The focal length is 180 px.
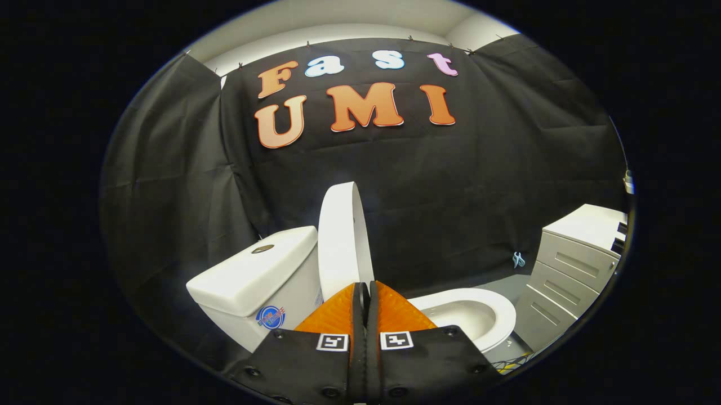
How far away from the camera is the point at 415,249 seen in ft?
3.184

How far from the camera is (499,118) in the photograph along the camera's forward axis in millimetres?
835

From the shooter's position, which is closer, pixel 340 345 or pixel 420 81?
pixel 340 345

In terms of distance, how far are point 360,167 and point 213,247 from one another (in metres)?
0.892

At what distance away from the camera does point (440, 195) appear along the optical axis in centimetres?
91.6

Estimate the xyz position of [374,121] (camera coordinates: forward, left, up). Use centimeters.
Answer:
(83.9, -4.8, 51.9)

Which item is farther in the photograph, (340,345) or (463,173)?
(463,173)

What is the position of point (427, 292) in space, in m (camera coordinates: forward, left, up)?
(1.014, -0.394, -0.594)

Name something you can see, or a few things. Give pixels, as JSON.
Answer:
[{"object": "tank", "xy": [256, 273]}, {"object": "white toilet lid", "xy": [341, 236]}, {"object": "flush button", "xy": [262, 248]}, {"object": "white drawer cabinet", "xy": [574, 270]}]

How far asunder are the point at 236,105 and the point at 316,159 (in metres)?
0.832

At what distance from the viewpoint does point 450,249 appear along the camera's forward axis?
96.7 centimetres

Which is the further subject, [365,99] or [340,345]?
[365,99]

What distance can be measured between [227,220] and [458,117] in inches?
57.39

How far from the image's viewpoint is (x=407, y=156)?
2.887 ft

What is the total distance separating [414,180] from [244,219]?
96.0cm

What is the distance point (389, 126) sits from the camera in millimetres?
849

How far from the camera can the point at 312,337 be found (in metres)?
0.065

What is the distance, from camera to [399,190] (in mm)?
910
